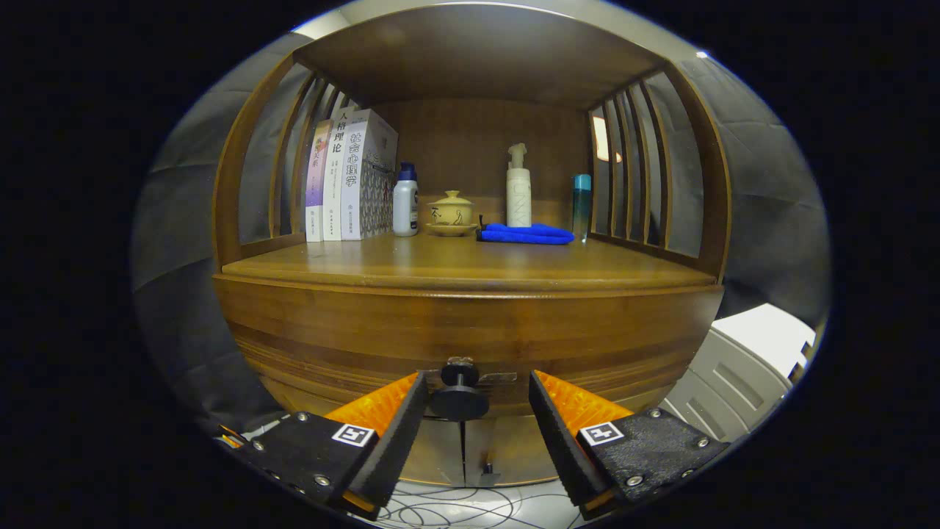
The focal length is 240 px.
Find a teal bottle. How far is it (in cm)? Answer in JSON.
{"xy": [581, 202], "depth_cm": 44.3}
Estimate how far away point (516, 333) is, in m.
0.139
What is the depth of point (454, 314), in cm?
13.6
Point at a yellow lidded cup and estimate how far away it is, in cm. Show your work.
Position in the image: (451, 213)
Opposite edges: (429, 213), (472, 213)
Size in pixels = 472 - 429 = 43 px
Physical size ~ 7.8 cm
Distance from the camera = focal length * physical size / size in pixels = 240 * 7.8 / 43 = 43.5 cm
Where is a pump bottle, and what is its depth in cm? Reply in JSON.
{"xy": [518, 187], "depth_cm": 43.4}
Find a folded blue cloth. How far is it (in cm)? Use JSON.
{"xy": [525, 234], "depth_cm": 37.5}
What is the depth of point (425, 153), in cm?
48.2
